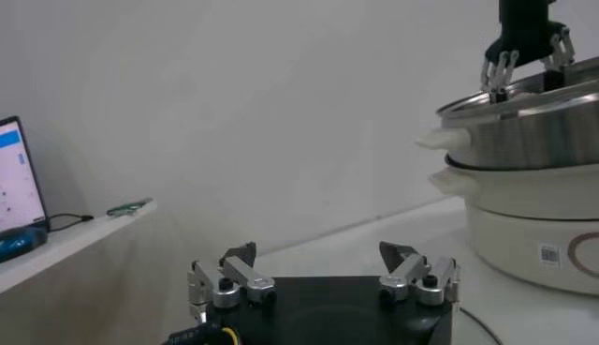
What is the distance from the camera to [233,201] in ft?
2.348

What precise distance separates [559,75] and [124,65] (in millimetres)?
785

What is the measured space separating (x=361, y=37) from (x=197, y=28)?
351 millimetres

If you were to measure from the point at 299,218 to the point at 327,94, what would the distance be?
0.947ft

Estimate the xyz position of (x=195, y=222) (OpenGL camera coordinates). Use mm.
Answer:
(-254, -112, -727)

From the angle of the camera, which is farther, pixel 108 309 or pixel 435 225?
pixel 108 309

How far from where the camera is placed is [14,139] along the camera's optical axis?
640mm

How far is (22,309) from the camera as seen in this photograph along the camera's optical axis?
30.77 inches

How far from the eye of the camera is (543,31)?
382mm

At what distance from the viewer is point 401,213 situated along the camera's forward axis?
27.55 inches

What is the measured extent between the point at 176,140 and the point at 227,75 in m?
0.186

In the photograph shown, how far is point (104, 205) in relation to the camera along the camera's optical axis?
724 millimetres

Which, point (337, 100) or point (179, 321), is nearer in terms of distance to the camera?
point (337, 100)

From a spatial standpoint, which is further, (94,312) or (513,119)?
(94,312)

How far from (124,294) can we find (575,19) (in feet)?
3.935

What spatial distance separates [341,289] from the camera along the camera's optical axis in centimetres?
16.4

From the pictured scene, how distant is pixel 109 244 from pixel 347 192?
0.591m

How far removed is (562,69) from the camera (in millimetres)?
405

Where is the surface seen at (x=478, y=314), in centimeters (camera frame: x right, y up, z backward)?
(19.7, -15.5, -34.0)

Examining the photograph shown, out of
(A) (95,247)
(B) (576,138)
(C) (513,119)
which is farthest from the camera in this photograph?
(A) (95,247)

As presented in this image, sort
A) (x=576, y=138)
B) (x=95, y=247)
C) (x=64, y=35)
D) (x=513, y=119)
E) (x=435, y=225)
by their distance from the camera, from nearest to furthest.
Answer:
1. (x=576, y=138)
2. (x=513, y=119)
3. (x=435, y=225)
4. (x=64, y=35)
5. (x=95, y=247)

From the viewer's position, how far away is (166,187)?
0.713 meters

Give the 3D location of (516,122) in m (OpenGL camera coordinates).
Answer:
(0.215, 0.053, -0.307)
